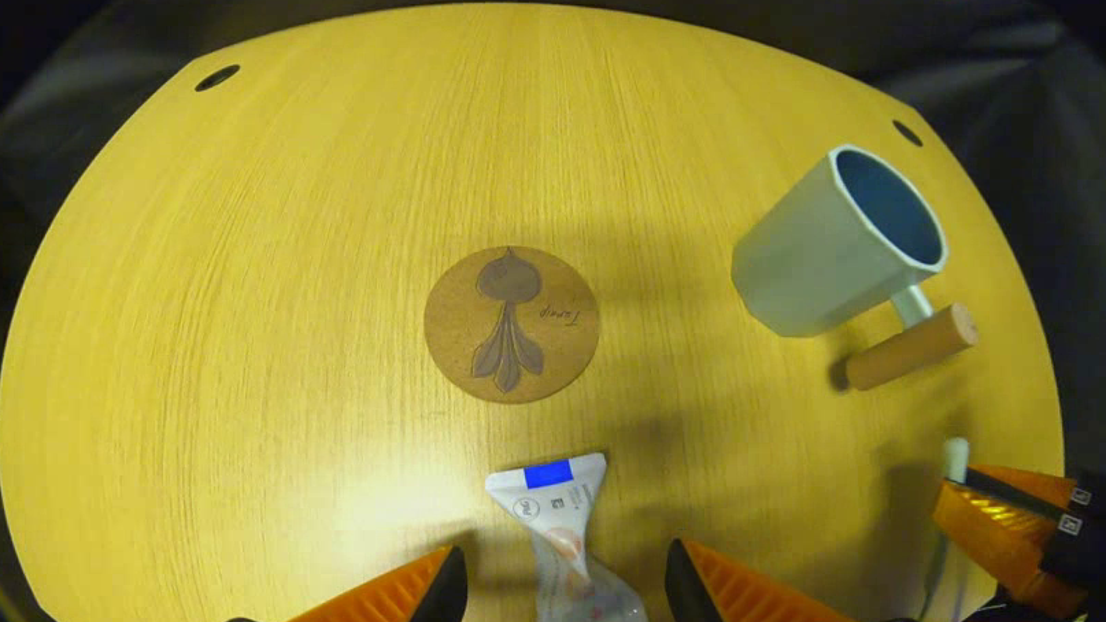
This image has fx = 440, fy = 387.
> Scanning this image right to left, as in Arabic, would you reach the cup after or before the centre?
before
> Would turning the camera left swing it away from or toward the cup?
away from
